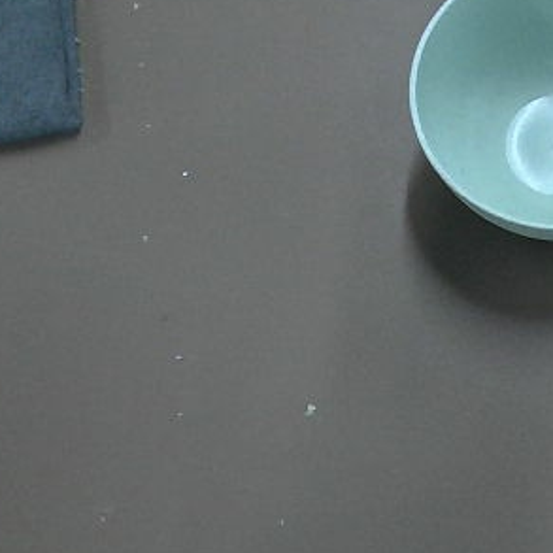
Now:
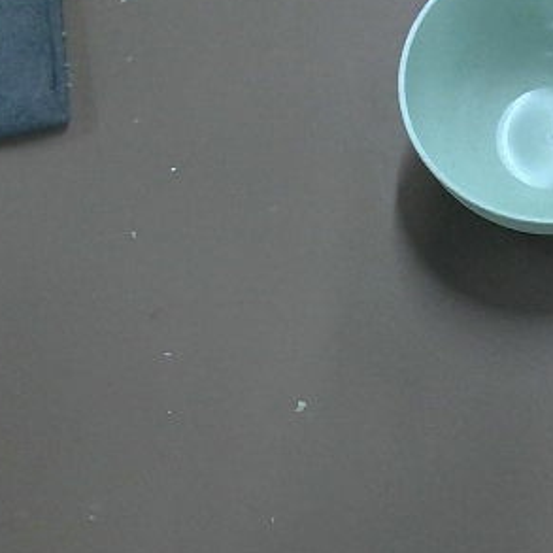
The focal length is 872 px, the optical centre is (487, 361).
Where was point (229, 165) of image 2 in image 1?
[240, 170]
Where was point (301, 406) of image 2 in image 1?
[310, 410]
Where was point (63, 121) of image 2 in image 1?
[76, 126]
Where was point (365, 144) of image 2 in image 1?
[375, 150]
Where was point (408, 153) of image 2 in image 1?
[418, 159]
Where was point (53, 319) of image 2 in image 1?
[65, 322]
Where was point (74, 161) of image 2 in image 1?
[87, 165]
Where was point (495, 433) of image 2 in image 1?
[503, 437]
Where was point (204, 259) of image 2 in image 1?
[215, 263]
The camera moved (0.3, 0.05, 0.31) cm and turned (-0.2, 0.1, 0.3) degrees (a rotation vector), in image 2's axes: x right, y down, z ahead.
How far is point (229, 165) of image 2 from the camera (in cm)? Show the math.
Match in image 1: (240, 170)
Lens distortion: small
Without the rotation = (240, 170) rotated by (0.2, -0.1, -0.3) degrees = (237, 168)
Shift in x = 237 - 229 = 8 px, too small to triangulate
Estimated depth ≈ 43.1 cm
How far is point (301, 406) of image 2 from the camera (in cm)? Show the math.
Match in image 1: (310, 410)
Lens distortion: small
Without the rotation = (310, 410) rotated by (0.2, -0.1, -0.3) degrees = (309, 408)
Shift in x = 309 - 301 = 8 px, too small to triangulate
Estimated depth ≈ 40.3 cm
